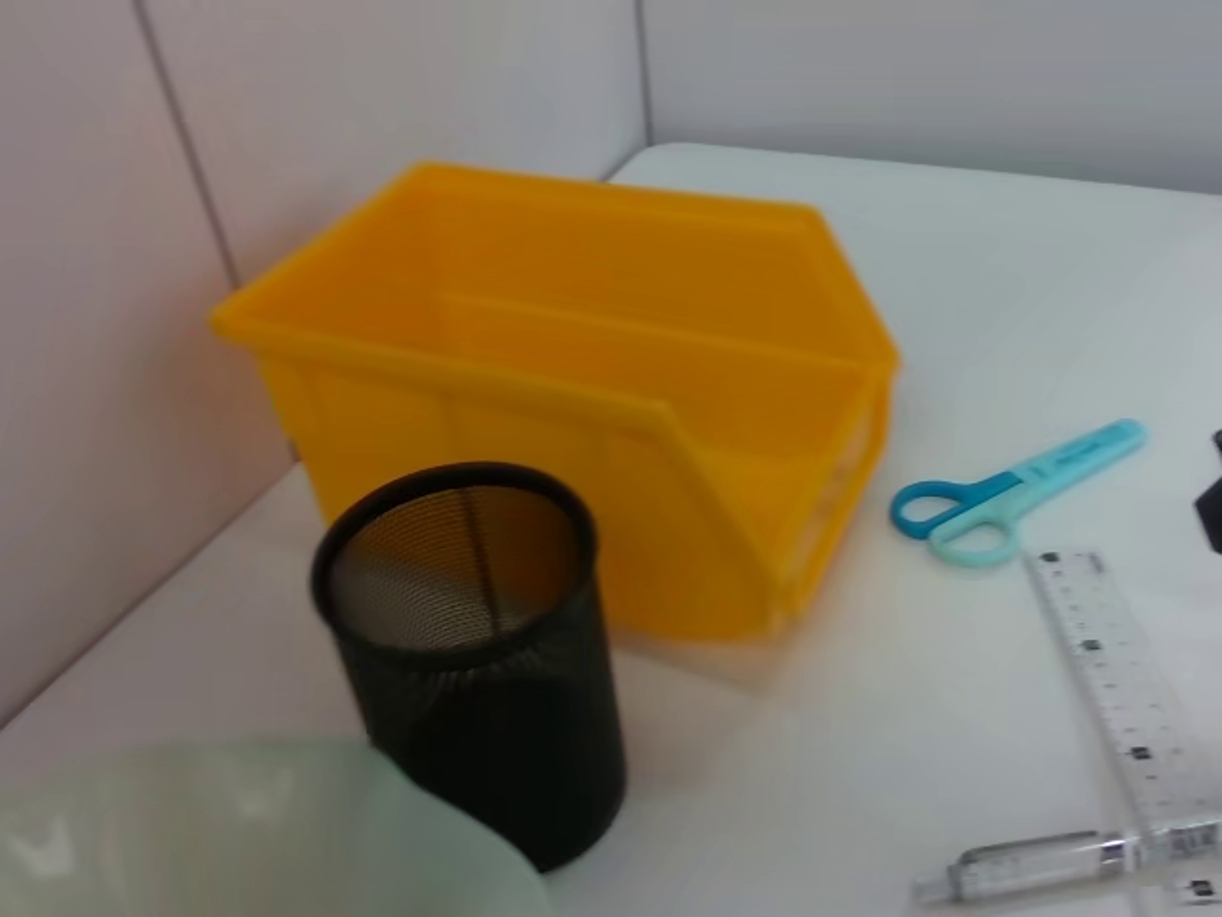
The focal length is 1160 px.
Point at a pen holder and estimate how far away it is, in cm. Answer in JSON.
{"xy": [480, 679], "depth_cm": 30.4}
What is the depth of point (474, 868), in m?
0.31
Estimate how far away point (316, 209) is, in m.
0.53
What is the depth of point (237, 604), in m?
0.47
